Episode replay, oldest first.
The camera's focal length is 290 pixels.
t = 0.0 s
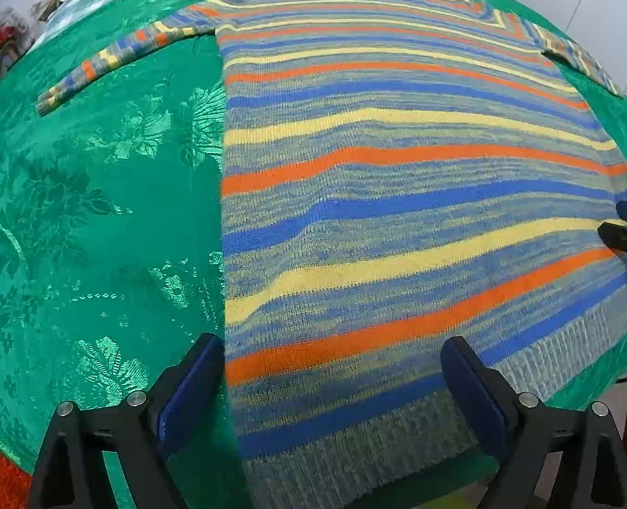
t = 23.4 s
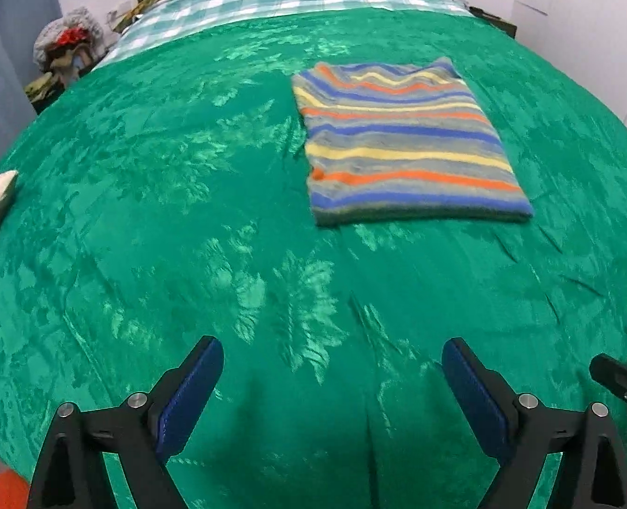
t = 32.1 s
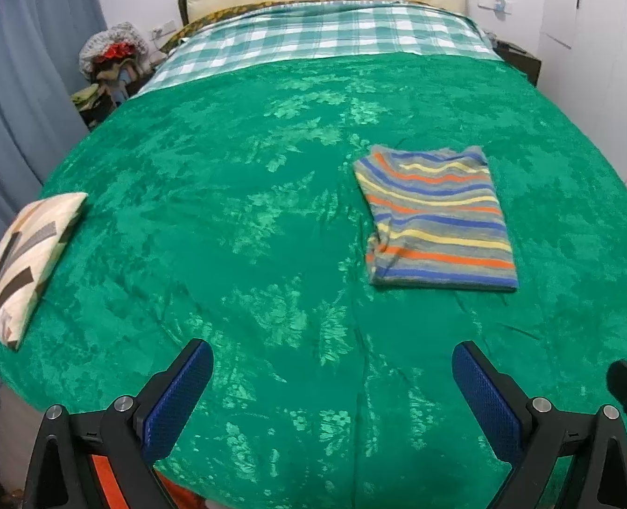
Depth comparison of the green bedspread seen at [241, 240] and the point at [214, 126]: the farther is the point at [214, 126].
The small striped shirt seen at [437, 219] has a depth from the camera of 31.6 centimeters.
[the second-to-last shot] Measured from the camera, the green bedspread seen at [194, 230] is 20.2 centimeters away.
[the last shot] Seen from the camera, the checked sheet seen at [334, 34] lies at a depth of 95.6 centimeters.
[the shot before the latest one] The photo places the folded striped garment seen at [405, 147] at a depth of 21.3 centimeters.
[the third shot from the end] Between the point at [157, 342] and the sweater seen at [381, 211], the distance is 10.3 centimeters.
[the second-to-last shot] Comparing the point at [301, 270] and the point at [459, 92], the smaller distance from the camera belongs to the point at [301, 270].
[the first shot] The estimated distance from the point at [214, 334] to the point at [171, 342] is 2.0 centimeters.
